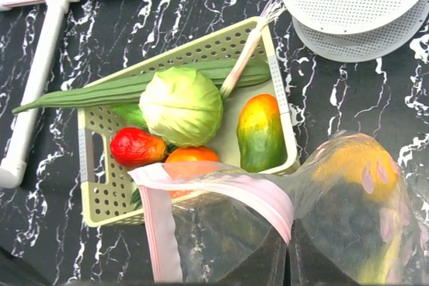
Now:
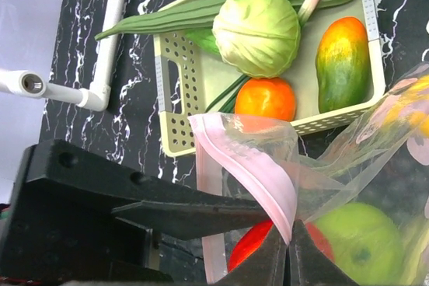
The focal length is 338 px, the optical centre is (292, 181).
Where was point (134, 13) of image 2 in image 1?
[57, 90]
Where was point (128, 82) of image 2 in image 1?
[47, 157]
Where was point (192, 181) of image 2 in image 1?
[118, 254]
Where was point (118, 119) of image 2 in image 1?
[34, 195]
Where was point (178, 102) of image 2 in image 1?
[102, 174]
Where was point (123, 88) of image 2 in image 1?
[41, 163]
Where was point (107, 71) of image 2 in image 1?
[23, 146]
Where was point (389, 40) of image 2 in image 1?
[301, 110]
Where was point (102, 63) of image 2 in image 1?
[18, 139]
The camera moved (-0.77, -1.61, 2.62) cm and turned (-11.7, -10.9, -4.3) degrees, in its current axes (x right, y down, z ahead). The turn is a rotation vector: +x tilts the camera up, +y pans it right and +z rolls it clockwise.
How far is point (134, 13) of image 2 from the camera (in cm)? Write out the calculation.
Same point in image 1: (57, 90)
Lens distortion: small
With the camera's turn undone = (57, 90) rotated by (11.7, 10.9, 4.3) degrees = (138, 10)
Shift in x = 138 - 134 = 4 px, too small to triangulate
Estimated depth ~ 60.8 cm
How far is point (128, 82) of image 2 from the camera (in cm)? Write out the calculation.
Same point in image 1: (47, 157)
Lens distortion: small
With the camera's turn undone = (47, 157) rotated by (11.7, 10.9, 4.3) degrees = (132, 77)
Shift in y = 77 - 82 = -5 px, too small to triangulate
Estimated depth ~ 60.8 cm
